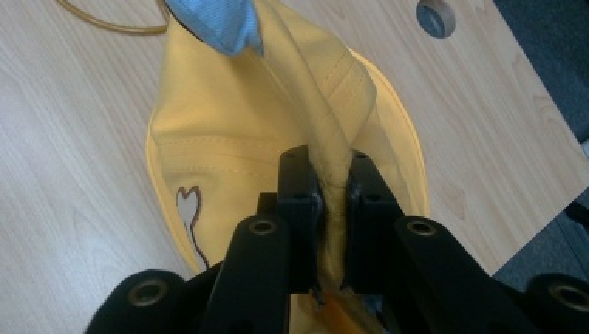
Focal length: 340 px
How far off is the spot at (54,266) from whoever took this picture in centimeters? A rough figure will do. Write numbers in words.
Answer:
twenty-four centimetres
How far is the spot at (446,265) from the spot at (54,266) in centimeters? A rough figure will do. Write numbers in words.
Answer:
twenty-seven centimetres
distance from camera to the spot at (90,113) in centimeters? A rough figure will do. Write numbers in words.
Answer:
twenty-six centimetres
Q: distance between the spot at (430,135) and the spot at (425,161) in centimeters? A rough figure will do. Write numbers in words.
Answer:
three centimetres
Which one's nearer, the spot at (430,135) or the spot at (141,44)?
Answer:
the spot at (141,44)
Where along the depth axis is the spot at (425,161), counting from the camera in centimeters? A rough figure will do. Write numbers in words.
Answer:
thirty-three centimetres
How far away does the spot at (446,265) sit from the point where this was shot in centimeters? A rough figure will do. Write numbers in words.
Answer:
six centimetres
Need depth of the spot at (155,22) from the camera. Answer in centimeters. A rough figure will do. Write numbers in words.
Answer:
twenty-eight centimetres
